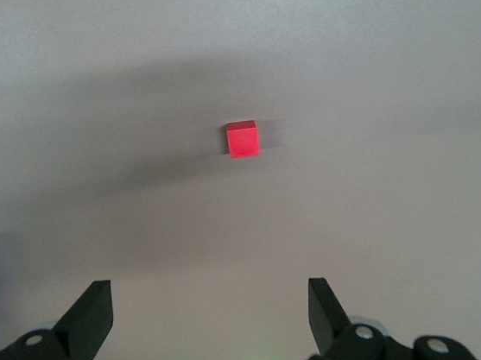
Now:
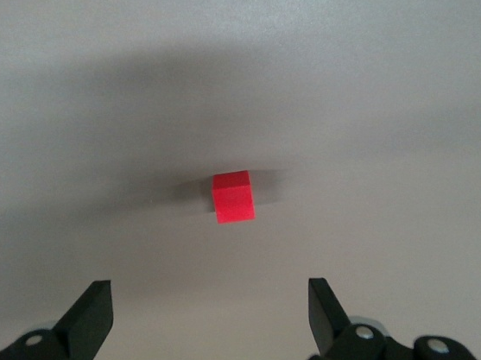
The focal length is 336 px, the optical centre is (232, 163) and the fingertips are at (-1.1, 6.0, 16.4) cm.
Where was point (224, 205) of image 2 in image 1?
[236, 142]
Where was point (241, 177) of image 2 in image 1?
[249, 124]
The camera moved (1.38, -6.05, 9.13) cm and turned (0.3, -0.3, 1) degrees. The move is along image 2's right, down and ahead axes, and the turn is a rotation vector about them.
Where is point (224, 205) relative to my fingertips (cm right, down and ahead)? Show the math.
In image 1: (236, 142)
Lens distortion: small
Corrected for the turn = (236, 142) rotated by (-0.3, 0.3, -1) degrees = (237, 144)
Disparity in y = 144 - 205 = -61 px
Pixels from centre = 144 - 163 = -19 px
Depth = (focal length * move down - pixels from centre * move ahead) / disparity = (336 * (-6.05) - (-19) * 9.13) / (-61) = (-2032.8 - (-173.47)) / (-61) = -1859.33 / (-61) = 30.5 cm
Right of the camera = (x - centre x) * depth / focal length = (224 - 232) * 30.5 / 336 = -0.7 cm
Down from the camera = (y - centre y) * depth / focal length = (205 - 163) * 30.5 / 336 = 3.8 cm
From the fingertips = (right, down, depth) - fingertips = (-0.7, 3.8, 30.5) - (-1.1, 6.0, 16.4) = (0.4, -2.2, 14.1) cm
Would closing now pinch that exact spot? no
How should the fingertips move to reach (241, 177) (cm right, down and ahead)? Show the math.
In image 1: (249, 124)
Lens distortion: small
Corrected for the turn = (249, 124) rotated by (-0.3, 0.3, -1) degrees = (250, 125)
Disparity in y = 125 - 177 = -52 px
Pixels from centre = 125 - 163 = -38 px
Depth = (focal length * move down - pixels from centre * move ahead) / disparity = (336 * (-6.05) - (-38) * 9.13) / (-52) = (-2032.8 - (-346.94)) / (-52) = -1685.86 / (-52) = 32.4 cm
Right of the camera = (x - centre x) * depth / focal length = (241 - 232) * 32.4 / 336 = 0.9 cm
Down from the camera = (y - centre y) * depth / focal length = (177 - 163) * 32.4 / 336 = 1.3 cm
From the fingertips = (right, down, depth) - fingertips = (0.9, 1.3, 32.4) - (-1.1, 6.0, 16.4) = (2.0, -4.7, 16.0) cm
Would closing now pinch that exact spot? no
